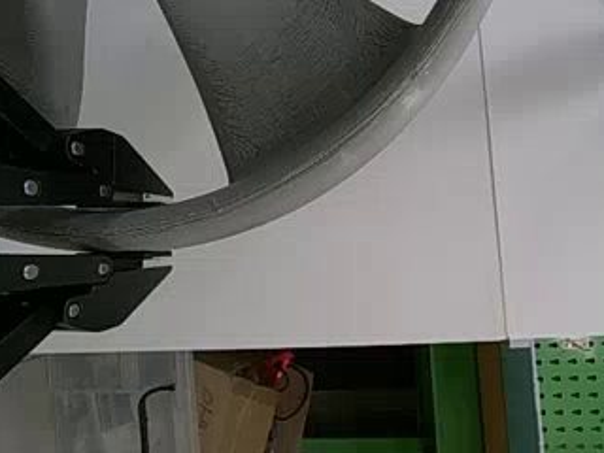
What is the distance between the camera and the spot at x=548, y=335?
374 mm
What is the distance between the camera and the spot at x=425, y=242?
405 mm
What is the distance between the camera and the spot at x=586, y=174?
375 mm
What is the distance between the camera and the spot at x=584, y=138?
376 mm
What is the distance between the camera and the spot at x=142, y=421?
750 mm
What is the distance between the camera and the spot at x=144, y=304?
468 mm
